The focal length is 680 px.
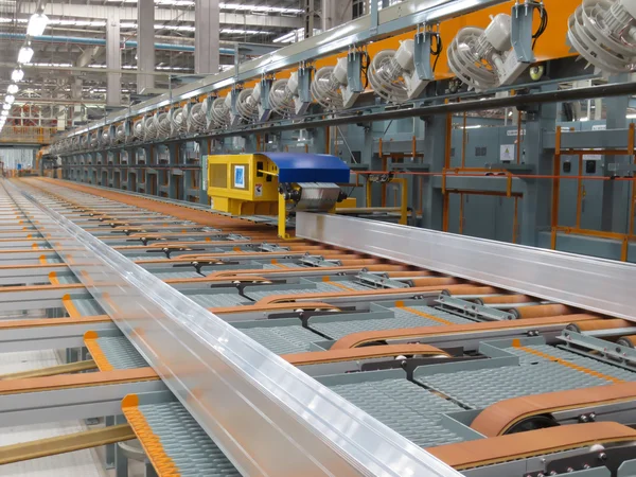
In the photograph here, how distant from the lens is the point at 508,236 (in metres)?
9.93

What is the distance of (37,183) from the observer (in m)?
19.3

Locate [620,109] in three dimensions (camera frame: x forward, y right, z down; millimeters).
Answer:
(7668, 3435, -1462)

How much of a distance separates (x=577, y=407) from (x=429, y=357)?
0.59m

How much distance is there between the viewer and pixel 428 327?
104 inches

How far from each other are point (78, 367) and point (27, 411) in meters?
0.63

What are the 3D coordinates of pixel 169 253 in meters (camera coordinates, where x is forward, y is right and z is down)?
(4.75, -1.05, 0.11)

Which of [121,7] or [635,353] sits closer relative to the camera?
[635,353]

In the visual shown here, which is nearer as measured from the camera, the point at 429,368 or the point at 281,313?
the point at 429,368

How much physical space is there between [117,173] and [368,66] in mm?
15110

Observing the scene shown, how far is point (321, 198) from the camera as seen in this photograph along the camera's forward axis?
18.2ft

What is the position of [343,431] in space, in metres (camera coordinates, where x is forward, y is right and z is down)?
(1.25, 0.05, 0.36)

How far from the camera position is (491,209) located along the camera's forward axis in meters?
10.3

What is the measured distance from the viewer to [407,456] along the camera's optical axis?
1.12 meters

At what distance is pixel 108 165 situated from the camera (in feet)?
61.0

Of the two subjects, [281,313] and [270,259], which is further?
[270,259]

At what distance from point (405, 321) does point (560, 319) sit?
2.11 feet

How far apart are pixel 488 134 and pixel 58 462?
26.9ft

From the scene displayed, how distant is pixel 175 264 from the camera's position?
4238 millimetres

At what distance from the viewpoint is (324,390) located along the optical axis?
57.0 inches

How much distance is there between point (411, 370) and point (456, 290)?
4.49 feet

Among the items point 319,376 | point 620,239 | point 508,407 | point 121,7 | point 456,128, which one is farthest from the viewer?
point 121,7

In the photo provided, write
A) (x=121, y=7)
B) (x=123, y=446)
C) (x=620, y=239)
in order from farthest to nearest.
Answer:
(x=121, y=7)
(x=620, y=239)
(x=123, y=446)
